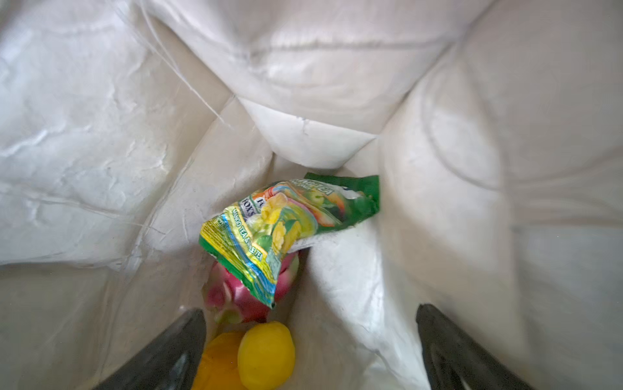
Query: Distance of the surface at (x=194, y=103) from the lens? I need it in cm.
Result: 14.2
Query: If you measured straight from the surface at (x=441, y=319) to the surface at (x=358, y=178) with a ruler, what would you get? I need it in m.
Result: 0.149
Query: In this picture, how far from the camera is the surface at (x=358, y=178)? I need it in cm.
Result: 21.8
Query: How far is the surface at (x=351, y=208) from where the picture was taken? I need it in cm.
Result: 19.0
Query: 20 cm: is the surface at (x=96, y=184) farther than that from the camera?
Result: No.
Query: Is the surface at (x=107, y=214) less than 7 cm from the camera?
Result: No.
